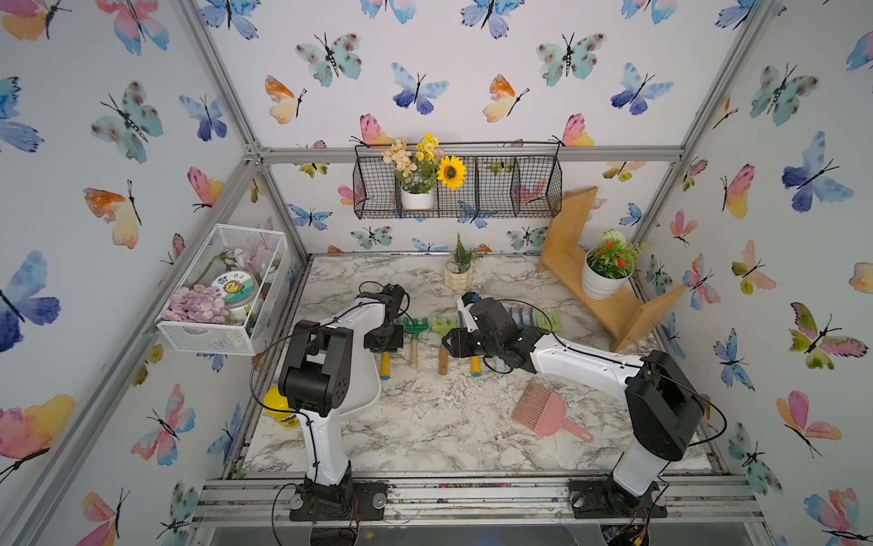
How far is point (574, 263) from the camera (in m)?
1.11
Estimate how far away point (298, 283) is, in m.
1.22
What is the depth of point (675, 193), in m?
1.02
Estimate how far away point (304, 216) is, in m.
1.14
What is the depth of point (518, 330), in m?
0.69
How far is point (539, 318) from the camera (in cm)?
106.3
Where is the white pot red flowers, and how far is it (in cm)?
(609, 264), 89.8 cm
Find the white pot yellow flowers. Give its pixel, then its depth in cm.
(419, 170), 88.2 cm
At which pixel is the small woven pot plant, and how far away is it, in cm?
(458, 268), 112.2 cm
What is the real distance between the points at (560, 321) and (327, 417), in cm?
75.1
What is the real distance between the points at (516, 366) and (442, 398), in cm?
33.9
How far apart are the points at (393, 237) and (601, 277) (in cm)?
70.3
